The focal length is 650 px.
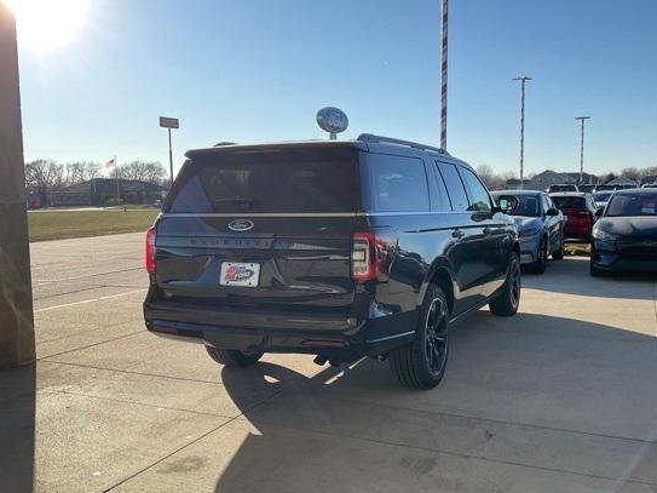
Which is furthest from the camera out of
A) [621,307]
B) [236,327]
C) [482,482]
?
[621,307]

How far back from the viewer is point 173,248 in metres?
4.61

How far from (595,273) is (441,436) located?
27.0 ft

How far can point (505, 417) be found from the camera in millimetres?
4490

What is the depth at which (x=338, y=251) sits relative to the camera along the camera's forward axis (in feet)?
13.4

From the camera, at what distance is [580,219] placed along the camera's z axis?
54.2 ft

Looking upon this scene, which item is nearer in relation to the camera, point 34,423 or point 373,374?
point 34,423

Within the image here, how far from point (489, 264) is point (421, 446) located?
10.4ft

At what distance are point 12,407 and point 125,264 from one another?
1020 cm

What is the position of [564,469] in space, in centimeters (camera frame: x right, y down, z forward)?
(134, 126, 365)

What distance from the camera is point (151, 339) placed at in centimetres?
694

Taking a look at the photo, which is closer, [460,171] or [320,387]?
[320,387]

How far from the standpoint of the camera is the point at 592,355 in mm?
6060

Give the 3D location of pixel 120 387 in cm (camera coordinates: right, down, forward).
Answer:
(-171, 115, 532)

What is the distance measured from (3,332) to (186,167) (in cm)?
244

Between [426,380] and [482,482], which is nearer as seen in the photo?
[482,482]

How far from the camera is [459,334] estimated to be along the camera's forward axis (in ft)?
23.4

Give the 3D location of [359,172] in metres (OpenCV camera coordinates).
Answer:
(0.21, -0.49, 4.34)

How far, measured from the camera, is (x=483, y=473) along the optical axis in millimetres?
3628

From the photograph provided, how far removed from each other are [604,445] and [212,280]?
2726 mm

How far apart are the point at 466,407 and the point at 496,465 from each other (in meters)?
0.99

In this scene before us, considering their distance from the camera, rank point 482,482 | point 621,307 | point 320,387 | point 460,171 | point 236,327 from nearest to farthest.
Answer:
point 482,482 → point 236,327 → point 320,387 → point 460,171 → point 621,307

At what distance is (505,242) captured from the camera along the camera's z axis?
7.50 meters
